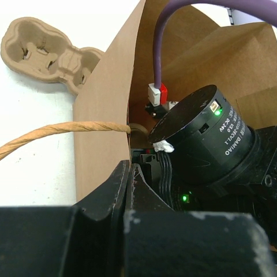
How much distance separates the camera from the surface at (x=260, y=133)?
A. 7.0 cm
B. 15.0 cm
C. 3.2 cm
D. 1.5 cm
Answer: B
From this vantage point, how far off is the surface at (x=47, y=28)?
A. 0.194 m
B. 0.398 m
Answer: B
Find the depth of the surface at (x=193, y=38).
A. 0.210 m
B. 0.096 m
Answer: A
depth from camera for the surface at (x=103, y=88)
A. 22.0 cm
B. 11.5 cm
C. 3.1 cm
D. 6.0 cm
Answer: A
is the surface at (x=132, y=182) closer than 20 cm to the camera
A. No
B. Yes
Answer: B
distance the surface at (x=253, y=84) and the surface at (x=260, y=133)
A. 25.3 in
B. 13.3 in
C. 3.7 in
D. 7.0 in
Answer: C
